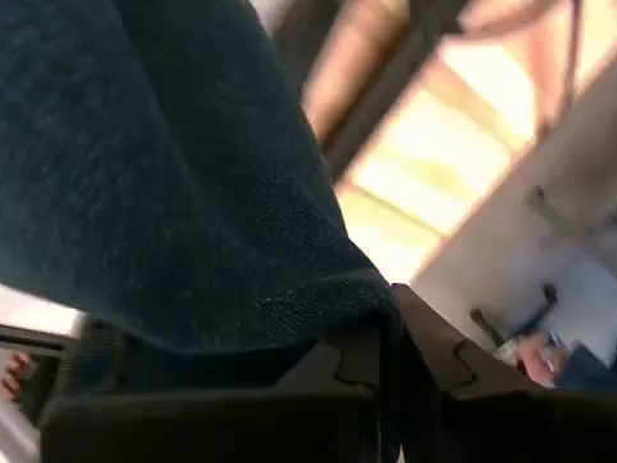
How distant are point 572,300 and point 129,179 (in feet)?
7.926

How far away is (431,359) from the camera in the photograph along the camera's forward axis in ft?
0.217

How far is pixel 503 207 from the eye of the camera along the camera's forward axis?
1482 mm

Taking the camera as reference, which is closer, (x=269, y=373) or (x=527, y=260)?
(x=269, y=373)

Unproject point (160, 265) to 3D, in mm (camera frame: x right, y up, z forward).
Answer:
(-35, -8, 102)

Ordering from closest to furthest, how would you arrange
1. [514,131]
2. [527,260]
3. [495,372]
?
[495,372] < [514,131] < [527,260]

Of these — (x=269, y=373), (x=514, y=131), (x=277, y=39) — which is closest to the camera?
(x=269, y=373)

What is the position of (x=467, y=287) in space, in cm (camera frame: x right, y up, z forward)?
(67.2, -23.6, 170.9)

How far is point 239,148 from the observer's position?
11.2 centimetres

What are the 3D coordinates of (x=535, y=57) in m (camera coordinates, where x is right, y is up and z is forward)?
(0.136, 0.104, 0.238)

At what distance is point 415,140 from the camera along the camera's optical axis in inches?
9.87

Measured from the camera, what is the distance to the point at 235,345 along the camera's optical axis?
94 mm

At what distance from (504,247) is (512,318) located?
1.759 feet

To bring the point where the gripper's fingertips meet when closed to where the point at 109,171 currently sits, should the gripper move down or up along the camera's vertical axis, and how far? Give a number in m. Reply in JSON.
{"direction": "up", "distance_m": 0.034}

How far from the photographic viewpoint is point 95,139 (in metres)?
0.105

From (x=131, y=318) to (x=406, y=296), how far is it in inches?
2.54

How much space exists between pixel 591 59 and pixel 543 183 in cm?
138.7

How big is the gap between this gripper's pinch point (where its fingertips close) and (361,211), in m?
0.167

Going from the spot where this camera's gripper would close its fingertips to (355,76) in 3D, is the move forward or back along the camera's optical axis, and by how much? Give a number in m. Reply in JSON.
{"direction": "forward", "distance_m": 0.106}

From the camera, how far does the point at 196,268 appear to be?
0.101m

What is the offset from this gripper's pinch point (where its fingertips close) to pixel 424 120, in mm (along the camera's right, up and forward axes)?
(51, 85, 135)

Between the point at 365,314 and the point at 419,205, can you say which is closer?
the point at 365,314

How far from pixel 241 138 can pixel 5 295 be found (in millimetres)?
195

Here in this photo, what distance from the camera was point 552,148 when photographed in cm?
136.6

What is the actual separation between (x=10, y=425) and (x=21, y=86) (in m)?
0.199

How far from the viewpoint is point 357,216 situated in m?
0.272

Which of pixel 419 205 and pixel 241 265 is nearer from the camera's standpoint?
pixel 241 265
